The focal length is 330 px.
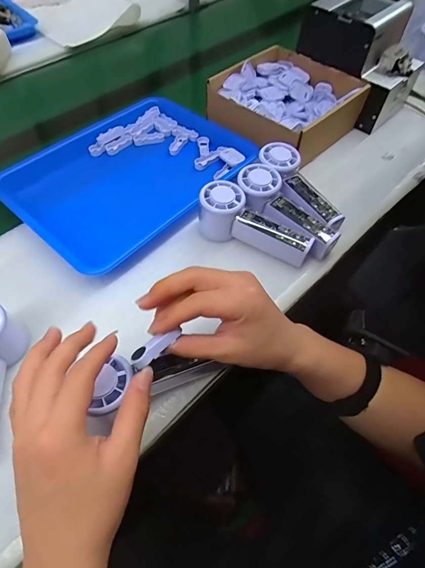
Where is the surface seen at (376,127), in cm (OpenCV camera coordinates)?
(29.3, -27.6, 60.7)

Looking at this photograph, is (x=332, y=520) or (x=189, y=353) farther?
(x=332, y=520)

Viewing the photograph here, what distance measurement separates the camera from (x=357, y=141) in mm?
613

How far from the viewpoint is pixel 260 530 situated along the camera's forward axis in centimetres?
39.6

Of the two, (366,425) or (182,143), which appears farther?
(182,143)

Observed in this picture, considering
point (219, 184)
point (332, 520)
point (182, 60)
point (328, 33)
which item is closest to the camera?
point (219, 184)

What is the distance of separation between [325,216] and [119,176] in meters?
0.320

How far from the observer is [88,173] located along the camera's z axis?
0.526 metres

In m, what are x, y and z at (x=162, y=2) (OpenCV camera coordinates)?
(-0.129, -0.722, 0.889)

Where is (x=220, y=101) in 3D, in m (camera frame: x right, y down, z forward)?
(0.013, -0.295, 0.553)

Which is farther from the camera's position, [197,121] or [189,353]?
[197,121]

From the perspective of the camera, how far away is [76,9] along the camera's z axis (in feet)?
2.741

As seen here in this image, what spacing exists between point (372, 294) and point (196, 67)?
89.1 cm

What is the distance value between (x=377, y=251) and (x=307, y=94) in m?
0.306

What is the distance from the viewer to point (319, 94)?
0.611 m

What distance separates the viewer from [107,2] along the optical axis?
2.772 feet

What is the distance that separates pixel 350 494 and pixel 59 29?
111.7 centimetres

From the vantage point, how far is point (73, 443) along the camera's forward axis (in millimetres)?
197

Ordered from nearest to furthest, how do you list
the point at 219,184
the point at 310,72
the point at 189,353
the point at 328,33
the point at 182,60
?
the point at 189,353 < the point at 219,184 < the point at 328,33 < the point at 310,72 < the point at 182,60

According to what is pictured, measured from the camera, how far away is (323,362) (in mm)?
316

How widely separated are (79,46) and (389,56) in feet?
2.151

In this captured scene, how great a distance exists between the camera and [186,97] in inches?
44.04

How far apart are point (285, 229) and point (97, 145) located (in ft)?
1.149
